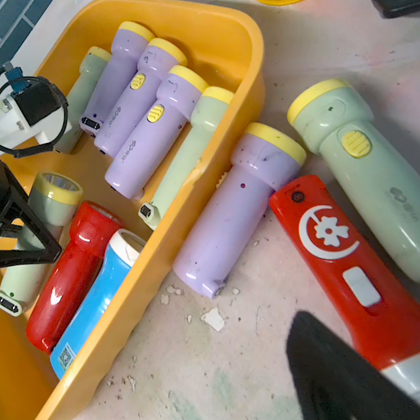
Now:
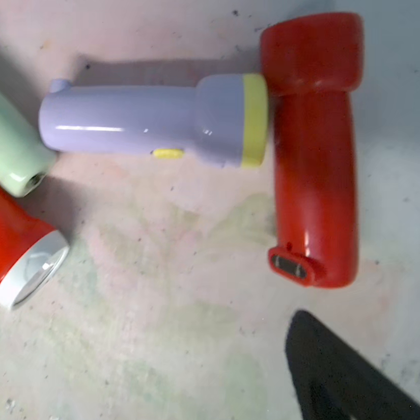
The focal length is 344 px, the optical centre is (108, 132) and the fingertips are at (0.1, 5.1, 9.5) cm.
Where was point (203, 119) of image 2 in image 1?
out of view
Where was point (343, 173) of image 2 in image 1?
out of view
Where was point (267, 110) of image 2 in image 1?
out of view
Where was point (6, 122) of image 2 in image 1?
out of view
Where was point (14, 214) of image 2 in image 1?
[406, 296]
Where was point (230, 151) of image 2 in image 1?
out of view
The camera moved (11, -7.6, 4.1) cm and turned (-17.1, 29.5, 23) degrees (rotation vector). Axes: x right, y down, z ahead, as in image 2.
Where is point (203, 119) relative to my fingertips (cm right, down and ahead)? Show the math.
Match in image 1: out of view, so can't triangulate
Depth ~ 17.5 cm
Right of the camera = (x - centre x) * depth / focal length = (203 - 108) * 17.5 / 344 = 4.8 cm
Down from the camera = (y - centre y) * depth / focal length = (119 - 132) * 17.5 / 344 = -0.7 cm
From the fingertips = (right, down, depth) - fingertips = (4.8, -0.7, 17.5) - (0.1, 5.1, 9.5) = (4.7, -5.8, 8.0) cm
Between the fingers? no
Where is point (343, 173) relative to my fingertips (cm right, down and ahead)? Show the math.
Match in image 1: out of view, so can't triangulate
Depth ~ 16.3 cm
Right of the camera = (x - centre x) * depth / focal length = (343 - 108) * 16.3 / 344 = 11.1 cm
Down from the camera = (y - centre y) * depth / focal length = (173 - 132) * 16.3 / 344 = 1.9 cm
From the fingertips = (right, down, depth) - fingertips = (11.1, 1.9, 16.3) - (0.1, 5.1, 9.5) = (11.0, -3.2, 6.8) cm
Between the fingers? no
